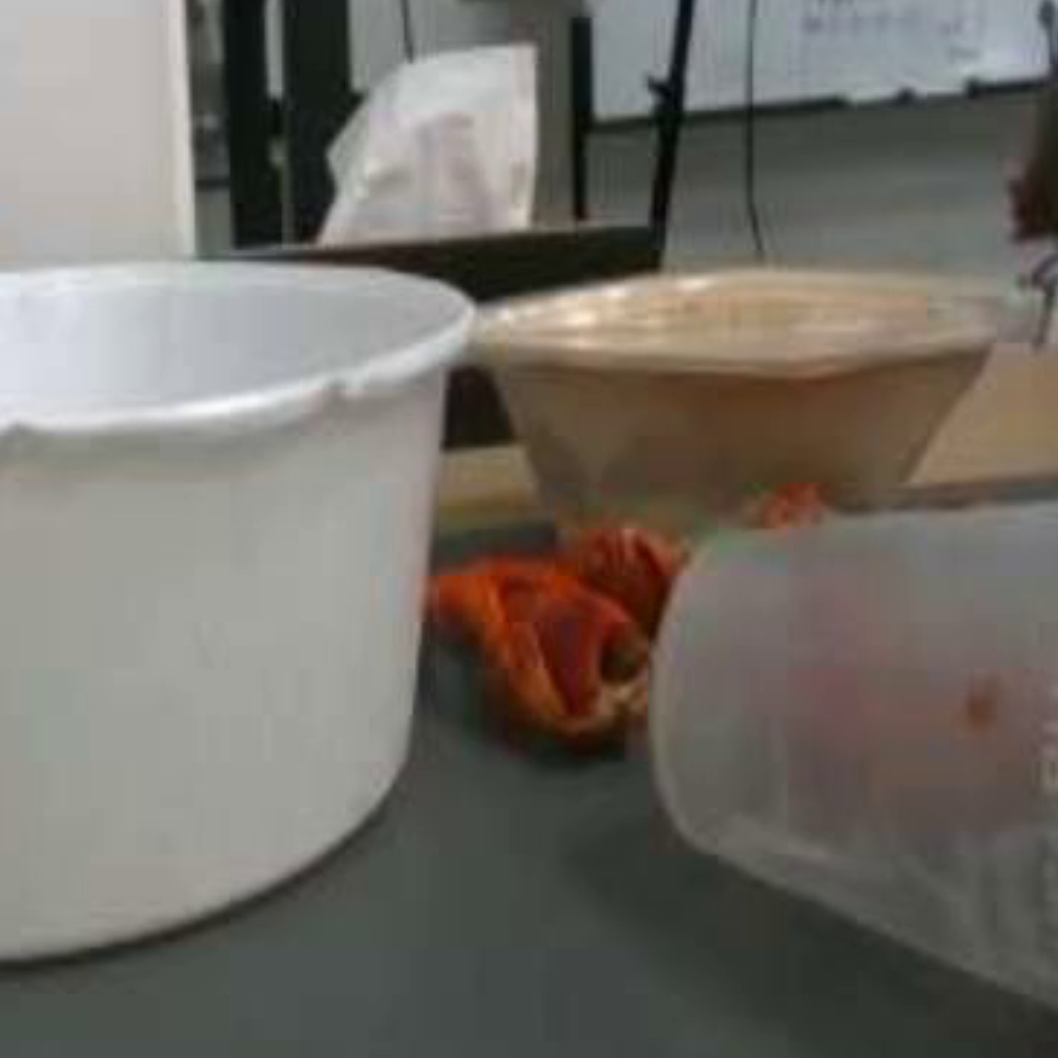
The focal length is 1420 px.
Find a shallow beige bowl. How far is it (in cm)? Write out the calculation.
Location: (664, 399)
Edges: (512, 417), (973, 379)
Size in the image = sqrt((973 - 512)^2 + (417 - 379)^2) = 463 px
True size ≈ 15.3 cm
Distance from the camera = focal length * true size / size in the image = 1420 * 15.3 / 463 = 46.9 cm
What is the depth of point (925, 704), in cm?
25.2
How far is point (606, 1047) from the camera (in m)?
0.270
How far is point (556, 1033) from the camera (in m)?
0.275
